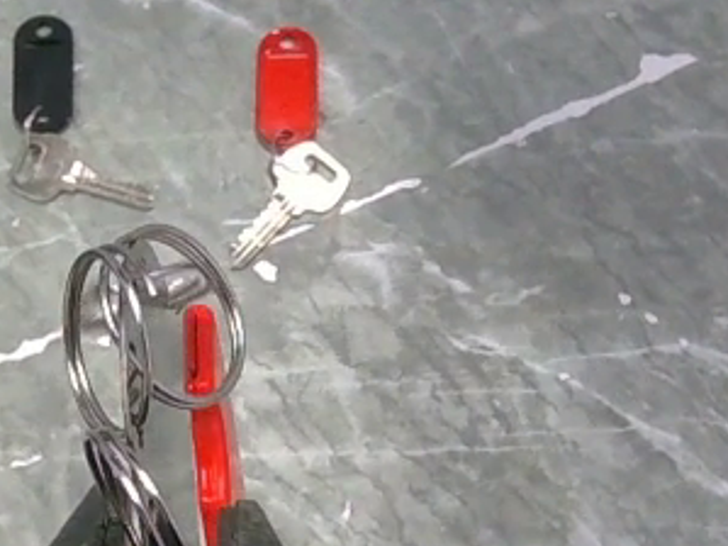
To retreat from the black-tagged key at 42,42, should a gripper at the image's centre head left or right in the picture? Right.
Were this image turned on its side clockwise, would the black-tagged key at 42,42 be shown below or above the red-tagged key at 290,54? Above.
